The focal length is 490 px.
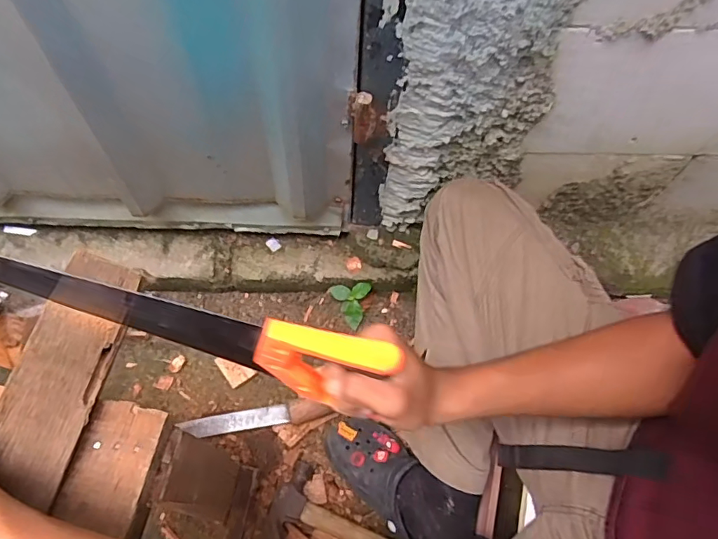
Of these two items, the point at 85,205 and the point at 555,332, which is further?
the point at 85,205

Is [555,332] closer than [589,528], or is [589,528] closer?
[589,528]

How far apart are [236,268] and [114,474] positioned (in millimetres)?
529

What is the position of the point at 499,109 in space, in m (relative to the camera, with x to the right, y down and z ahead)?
(0.172, -0.198, 0.622)

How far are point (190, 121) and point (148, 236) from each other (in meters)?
0.33

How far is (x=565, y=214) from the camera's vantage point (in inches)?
33.00

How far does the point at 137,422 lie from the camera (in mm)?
366

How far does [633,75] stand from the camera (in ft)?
1.95

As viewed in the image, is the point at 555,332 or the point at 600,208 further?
the point at 600,208

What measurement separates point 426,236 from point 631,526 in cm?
40.4

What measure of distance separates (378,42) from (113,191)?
45.9 cm

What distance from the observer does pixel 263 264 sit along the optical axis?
33.46 inches

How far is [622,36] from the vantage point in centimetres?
54.3

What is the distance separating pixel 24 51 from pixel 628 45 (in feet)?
2.12

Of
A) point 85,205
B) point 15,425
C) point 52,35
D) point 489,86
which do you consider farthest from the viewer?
point 85,205

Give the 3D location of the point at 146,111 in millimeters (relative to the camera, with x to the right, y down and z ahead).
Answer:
(-258, -190, 586)

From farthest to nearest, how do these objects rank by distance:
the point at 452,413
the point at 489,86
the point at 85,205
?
1. the point at 85,205
2. the point at 489,86
3. the point at 452,413

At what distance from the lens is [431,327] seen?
0.66m

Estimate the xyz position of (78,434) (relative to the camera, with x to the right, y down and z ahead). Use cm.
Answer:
(-20.5, 12.0, 34.4)

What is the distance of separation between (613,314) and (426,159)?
0.31 meters

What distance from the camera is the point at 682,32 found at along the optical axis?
0.54 metres

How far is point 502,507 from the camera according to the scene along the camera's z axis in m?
0.69

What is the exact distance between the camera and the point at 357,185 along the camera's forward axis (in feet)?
2.49
